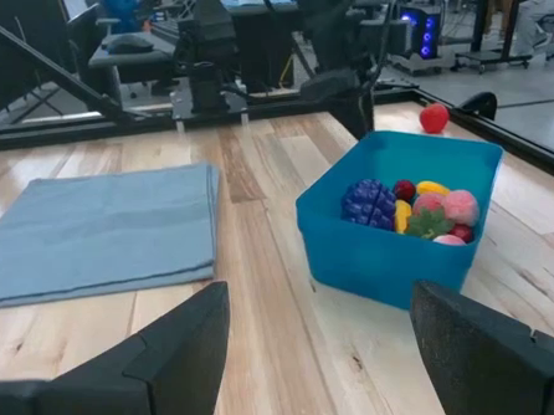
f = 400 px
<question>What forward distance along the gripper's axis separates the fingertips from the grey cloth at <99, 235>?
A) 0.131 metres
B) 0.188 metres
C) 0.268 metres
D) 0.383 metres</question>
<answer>C)</answer>
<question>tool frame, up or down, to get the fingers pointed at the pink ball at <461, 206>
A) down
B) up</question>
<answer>A)</answer>
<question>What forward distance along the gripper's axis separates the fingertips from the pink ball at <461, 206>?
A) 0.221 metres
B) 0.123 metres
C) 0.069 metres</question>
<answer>A)</answer>
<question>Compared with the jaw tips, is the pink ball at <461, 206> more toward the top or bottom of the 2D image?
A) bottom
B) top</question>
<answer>B)</answer>
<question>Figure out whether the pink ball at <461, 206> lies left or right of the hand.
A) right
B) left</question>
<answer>A)</answer>
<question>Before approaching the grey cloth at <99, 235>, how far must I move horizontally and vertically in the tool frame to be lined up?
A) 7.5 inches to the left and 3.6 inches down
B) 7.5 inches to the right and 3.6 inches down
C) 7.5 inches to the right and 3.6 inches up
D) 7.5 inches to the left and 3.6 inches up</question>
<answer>A)</answer>
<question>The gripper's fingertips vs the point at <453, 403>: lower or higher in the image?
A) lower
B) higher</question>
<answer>B)</answer>
